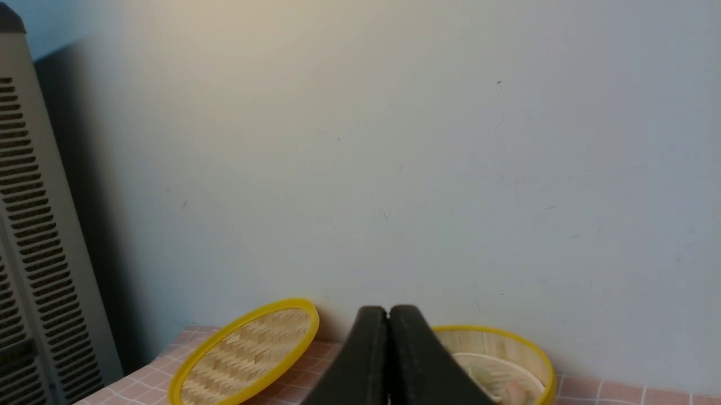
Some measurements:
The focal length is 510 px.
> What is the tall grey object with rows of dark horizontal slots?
A slatted panel
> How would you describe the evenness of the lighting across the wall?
Uneven, with a shadow on the left
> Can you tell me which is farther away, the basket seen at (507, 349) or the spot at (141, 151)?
The spot at (141, 151).
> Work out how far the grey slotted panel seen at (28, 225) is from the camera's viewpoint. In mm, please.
Approx. 869 mm.
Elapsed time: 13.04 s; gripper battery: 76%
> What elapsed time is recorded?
The recorded elapsed time is 13.04 s.
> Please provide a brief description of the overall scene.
A large, plain pale wall fills most of the view, with a tall grey slatted panel standing at the left. Two round, yellow-rimmed items rest on a pinkish surface with a grid of lines, and one of them holds some contents. Dark gripper fingers are visible at the bottom of the image.
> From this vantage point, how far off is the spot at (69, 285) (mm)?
Approx. 933 mm.
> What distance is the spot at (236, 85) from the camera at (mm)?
Approx. 752 mm.
